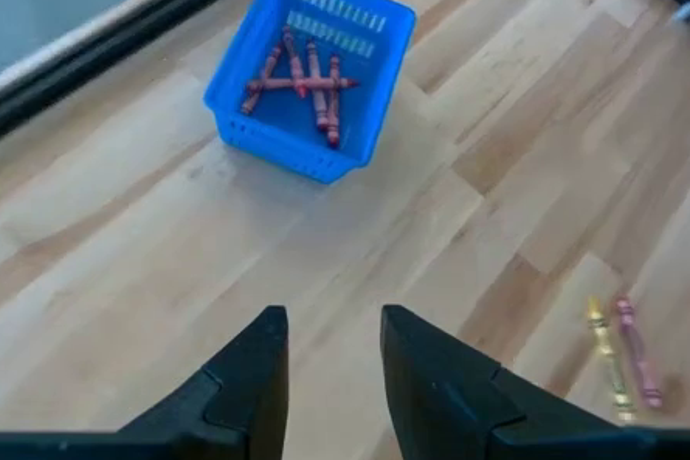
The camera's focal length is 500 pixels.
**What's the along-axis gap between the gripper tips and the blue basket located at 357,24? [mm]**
Approximately 342mm.

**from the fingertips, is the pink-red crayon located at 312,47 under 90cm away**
Yes.

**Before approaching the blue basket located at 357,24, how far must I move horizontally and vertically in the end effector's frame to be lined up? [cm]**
Move the gripper 4.0cm right and 8.5cm up.

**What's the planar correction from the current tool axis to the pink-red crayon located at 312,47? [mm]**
It's 4mm right and 67mm up.

